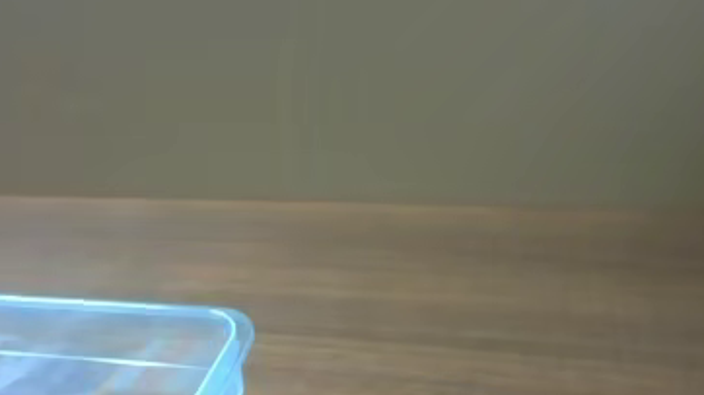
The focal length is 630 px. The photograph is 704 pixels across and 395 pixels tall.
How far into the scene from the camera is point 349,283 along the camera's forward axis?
505 mm

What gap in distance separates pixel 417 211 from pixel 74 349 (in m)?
0.373

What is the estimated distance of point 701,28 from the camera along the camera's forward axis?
0.520 meters

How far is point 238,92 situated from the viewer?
2.072 ft

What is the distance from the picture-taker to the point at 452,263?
1.714 feet

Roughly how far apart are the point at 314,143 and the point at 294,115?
0.033 meters

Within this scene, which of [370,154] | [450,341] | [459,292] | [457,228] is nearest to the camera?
[450,341]

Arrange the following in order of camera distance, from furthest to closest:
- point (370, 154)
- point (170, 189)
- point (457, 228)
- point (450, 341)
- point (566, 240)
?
point (170, 189) → point (370, 154) → point (457, 228) → point (566, 240) → point (450, 341)

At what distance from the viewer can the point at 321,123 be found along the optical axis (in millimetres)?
627

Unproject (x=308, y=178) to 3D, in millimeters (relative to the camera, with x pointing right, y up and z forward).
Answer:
(-44, 19, 655)

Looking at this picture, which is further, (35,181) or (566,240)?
(35,181)

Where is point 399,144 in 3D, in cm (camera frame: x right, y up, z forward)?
(4.8, 5.1, 62.0)

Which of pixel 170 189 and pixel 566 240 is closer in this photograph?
pixel 566 240

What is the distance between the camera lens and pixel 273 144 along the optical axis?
64.8 cm

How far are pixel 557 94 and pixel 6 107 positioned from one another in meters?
0.568

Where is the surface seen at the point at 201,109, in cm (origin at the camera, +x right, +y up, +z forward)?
(-15.0, 8.7, 64.8)

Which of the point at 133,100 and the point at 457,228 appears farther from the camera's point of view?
the point at 133,100

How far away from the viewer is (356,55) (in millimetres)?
592

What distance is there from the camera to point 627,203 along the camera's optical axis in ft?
1.953

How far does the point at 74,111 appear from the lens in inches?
26.75

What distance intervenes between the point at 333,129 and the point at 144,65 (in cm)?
19.7

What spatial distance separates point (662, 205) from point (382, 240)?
273 millimetres

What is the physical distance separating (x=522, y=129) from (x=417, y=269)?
17.8 cm
